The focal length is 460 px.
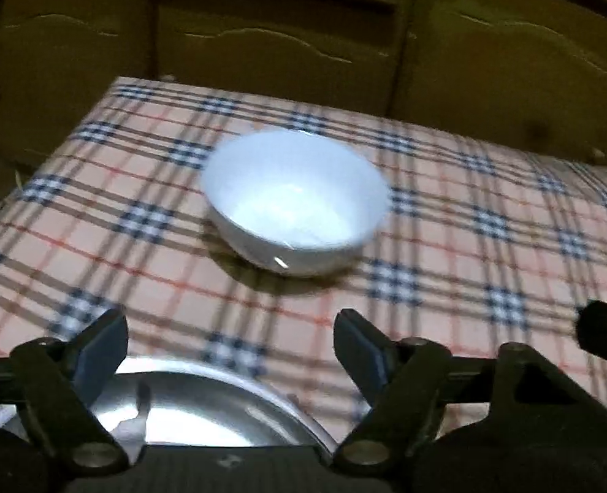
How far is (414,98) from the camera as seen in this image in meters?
0.636

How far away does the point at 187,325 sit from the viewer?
0.288 meters

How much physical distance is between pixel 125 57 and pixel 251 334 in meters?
0.566

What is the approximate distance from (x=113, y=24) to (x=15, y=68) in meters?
0.257

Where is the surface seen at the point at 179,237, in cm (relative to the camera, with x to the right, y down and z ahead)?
(-9.4, -0.6, 33.8)

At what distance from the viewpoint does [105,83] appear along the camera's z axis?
2.249 ft

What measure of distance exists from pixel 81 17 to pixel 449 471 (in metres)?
0.777

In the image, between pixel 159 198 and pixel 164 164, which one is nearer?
pixel 159 198

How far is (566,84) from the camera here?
0.566 metres

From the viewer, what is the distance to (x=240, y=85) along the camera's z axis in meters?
0.672

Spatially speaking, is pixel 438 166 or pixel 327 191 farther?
pixel 438 166

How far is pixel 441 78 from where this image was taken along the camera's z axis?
0.607 meters

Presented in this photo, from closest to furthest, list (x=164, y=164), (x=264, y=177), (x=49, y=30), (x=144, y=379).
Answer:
(x=144, y=379) < (x=264, y=177) < (x=164, y=164) < (x=49, y=30)

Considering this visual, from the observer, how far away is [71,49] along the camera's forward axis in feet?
2.131

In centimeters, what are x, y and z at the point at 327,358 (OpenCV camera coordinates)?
(1.7, 7.2, 29.1)

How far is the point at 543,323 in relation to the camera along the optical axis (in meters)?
0.338

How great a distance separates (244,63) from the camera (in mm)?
645

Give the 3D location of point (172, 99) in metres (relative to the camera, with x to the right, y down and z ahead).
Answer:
(-0.145, -0.166, 0.481)

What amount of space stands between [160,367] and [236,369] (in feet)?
0.190

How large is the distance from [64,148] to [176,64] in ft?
1.090

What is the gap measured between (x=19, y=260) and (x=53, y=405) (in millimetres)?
266

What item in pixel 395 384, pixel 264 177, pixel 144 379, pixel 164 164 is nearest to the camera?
pixel 395 384

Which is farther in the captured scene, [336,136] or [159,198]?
[336,136]
